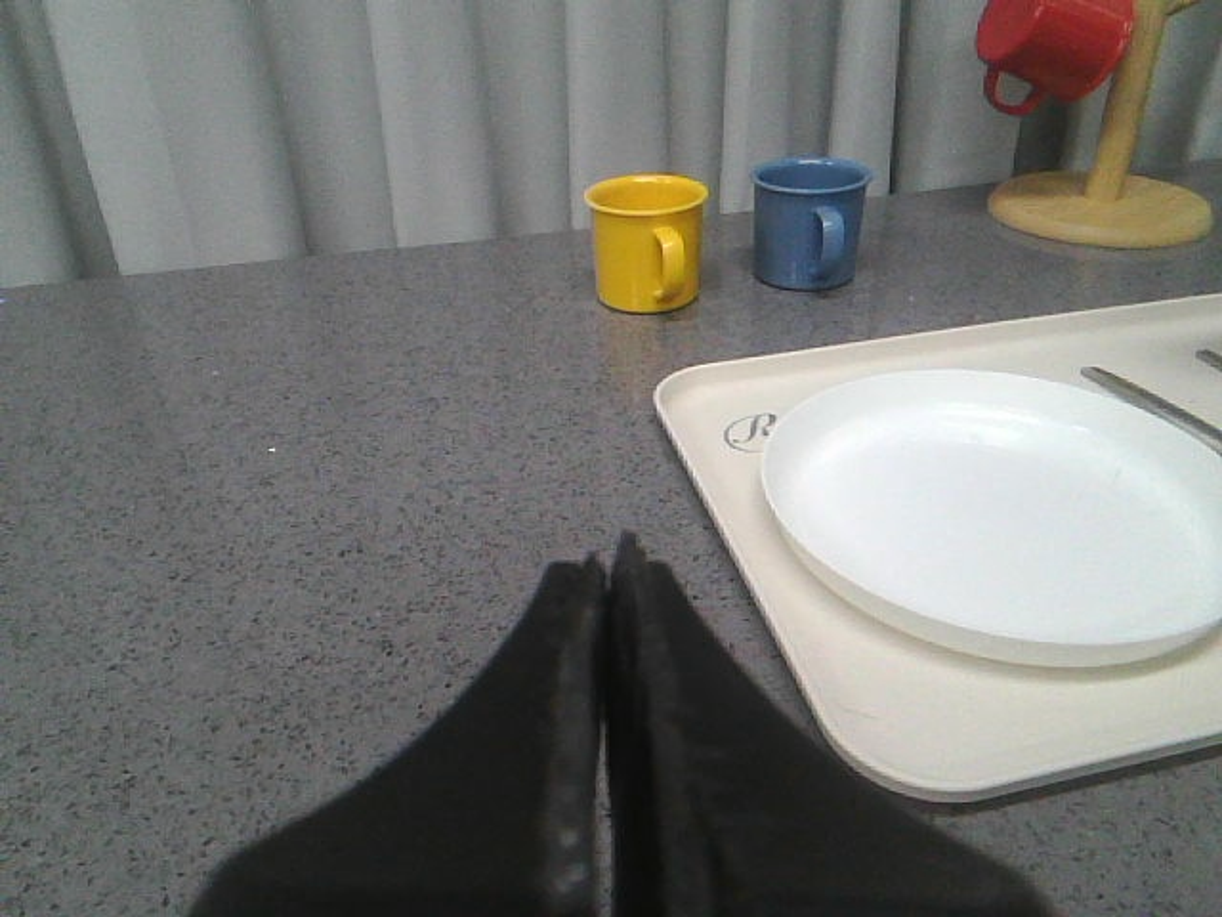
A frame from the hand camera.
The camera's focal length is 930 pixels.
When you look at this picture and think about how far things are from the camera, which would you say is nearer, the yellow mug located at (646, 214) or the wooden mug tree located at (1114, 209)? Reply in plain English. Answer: Of the yellow mug located at (646, 214) and the wooden mug tree located at (1114, 209), the one in front from the camera's view is the yellow mug.
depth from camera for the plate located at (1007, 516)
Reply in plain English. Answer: The camera is separated from the plate located at (1007, 516) by 38.5 cm.
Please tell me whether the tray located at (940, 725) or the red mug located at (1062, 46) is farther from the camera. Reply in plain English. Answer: Of the two, the tray located at (940, 725) and the red mug located at (1062, 46), the farther is the red mug.
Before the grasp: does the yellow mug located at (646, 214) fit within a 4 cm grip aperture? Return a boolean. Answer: false
